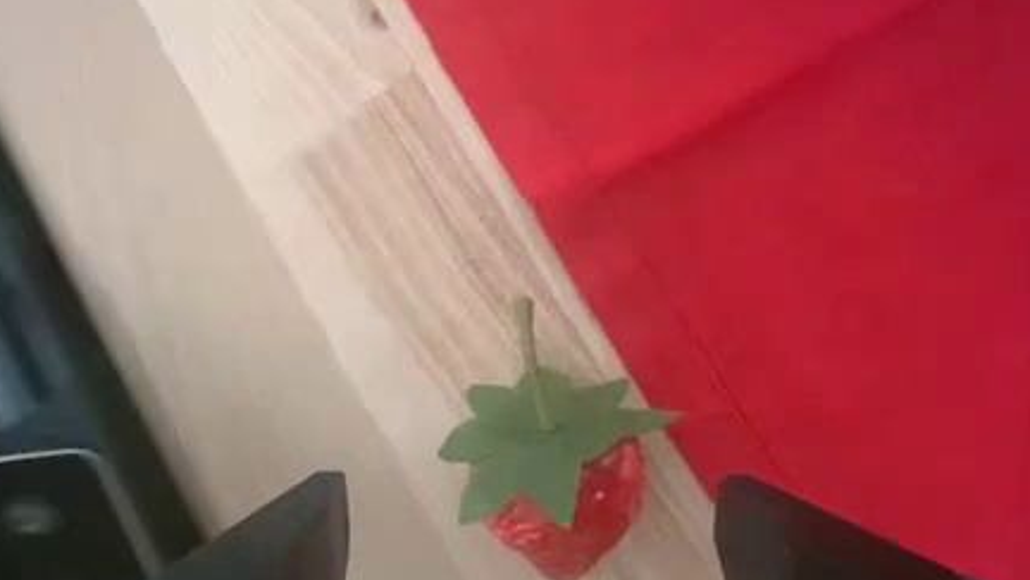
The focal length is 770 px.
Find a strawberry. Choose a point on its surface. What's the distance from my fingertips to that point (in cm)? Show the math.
Where the fingertips would meet: pixel (551, 506), depth: about 10.9 cm
Strawberry: pixel (544, 442), depth: about 13.4 cm
Ahead = object depth - fingertip depth = 13.4 - 10.9 = 2.5 cm
Right of the fingertips: about 0.1 cm
Down from the fingertips: about -0.7 cm
Straight-line distance = sqrt(ahead^2 + right^2 + down^2) = sqrt(2.5^2 + 0.1^2 + (-0.7)^2) = 2.6 cm
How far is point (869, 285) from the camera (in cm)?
14.4
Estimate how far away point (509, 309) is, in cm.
16.3
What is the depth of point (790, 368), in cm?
14.6
